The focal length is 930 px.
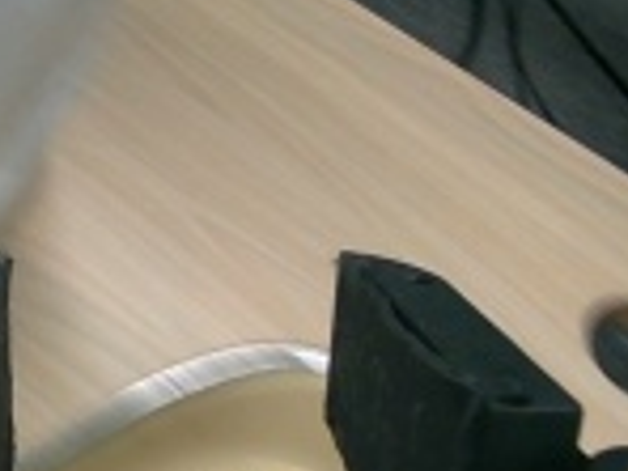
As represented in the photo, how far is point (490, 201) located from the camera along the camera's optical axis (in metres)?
0.441

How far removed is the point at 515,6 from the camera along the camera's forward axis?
1.550 meters

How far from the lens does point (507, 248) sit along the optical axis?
42.8 centimetres

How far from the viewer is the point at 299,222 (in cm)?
40.7

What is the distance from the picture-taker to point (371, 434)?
0.094 metres

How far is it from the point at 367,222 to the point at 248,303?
0.071 m

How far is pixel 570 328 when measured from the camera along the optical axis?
1.348 ft

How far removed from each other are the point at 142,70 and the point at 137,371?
0.161 m

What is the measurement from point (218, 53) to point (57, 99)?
0.621ft

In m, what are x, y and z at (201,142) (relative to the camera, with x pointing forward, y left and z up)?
(0.420, 0.052, 0.042)

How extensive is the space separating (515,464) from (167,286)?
11.92 inches

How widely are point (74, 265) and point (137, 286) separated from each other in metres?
0.027

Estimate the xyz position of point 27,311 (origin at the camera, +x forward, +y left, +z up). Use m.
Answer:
(0.345, 0.111, -0.030)

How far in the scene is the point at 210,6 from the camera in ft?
1.558

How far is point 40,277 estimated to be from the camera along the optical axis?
0.356m

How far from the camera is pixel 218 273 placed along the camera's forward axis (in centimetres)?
38.0

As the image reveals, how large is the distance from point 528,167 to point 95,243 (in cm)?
20.7

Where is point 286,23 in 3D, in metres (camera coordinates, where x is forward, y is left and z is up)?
(0.481, 0.016, 0.108)
